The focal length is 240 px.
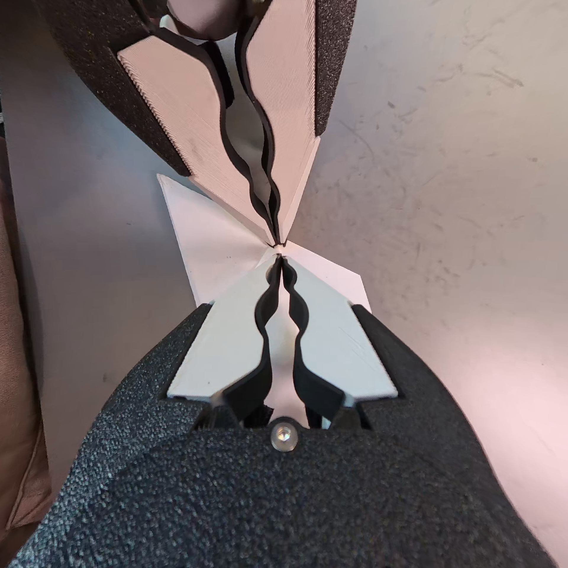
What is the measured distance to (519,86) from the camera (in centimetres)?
15.0

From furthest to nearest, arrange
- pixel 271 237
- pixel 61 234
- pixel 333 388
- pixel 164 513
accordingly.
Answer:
pixel 61 234 > pixel 271 237 > pixel 333 388 > pixel 164 513

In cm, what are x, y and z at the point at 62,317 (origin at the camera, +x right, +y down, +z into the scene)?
(-15.3, 2.3, 16.4)

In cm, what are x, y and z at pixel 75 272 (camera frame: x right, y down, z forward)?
(-14.4, -0.8, 16.4)

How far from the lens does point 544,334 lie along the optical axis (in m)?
0.148

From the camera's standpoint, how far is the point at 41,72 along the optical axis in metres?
0.165

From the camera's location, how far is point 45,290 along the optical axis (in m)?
0.165

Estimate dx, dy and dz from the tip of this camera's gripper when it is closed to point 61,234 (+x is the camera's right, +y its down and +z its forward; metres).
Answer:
(-0.154, -0.020, 0.012)

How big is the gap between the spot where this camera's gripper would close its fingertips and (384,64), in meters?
0.143

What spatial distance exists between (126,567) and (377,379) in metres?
0.062

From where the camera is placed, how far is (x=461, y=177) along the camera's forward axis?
0.498 ft

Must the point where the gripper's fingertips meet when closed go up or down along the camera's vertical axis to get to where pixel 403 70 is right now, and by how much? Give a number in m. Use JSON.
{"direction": "up", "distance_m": 0.123}

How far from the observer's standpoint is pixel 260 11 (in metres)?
0.074

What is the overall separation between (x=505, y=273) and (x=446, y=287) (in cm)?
3.6

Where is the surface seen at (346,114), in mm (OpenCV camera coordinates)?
(41, -111, 156)

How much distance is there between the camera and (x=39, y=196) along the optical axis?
0.165m

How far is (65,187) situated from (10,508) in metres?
0.229

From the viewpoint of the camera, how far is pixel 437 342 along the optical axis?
152 millimetres

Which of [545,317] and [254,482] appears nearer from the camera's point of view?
[254,482]

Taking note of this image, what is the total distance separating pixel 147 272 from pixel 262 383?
0.429ft

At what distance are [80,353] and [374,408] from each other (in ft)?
0.634

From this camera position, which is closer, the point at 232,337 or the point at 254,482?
the point at 254,482

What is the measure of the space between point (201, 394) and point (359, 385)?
1.71 inches

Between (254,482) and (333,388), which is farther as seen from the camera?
(333,388)

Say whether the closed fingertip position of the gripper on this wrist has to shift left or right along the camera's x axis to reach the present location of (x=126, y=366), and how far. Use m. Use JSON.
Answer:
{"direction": "left", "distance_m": 0.107}

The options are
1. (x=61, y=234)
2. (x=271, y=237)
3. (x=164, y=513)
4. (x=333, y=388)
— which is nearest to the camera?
(x=164, y=513)

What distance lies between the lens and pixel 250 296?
10.1 centimetres
